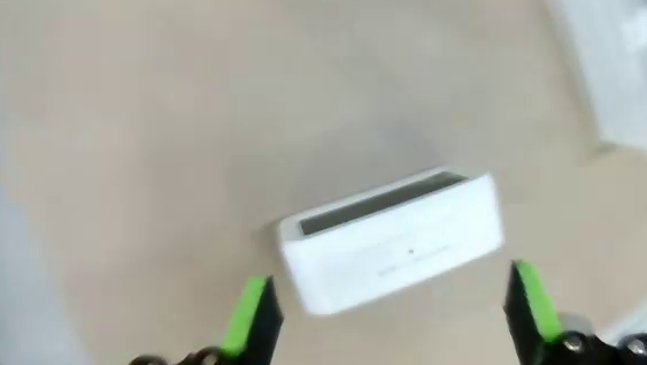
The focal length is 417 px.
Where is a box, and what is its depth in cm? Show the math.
Pixel: (392, 238)
Opposite edges: (289, 272), (498, 203)
Size in pixels = √((498 - 289)² + (272 - 203)²) = 220 px
True size ≈ 13.3 cm
Depth = focal length · true size / size in pixels = 417 · 13.3 / 220 = 25.2 cm
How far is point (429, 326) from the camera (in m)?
0.32
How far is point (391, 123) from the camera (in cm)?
30.6
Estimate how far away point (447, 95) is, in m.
0.32
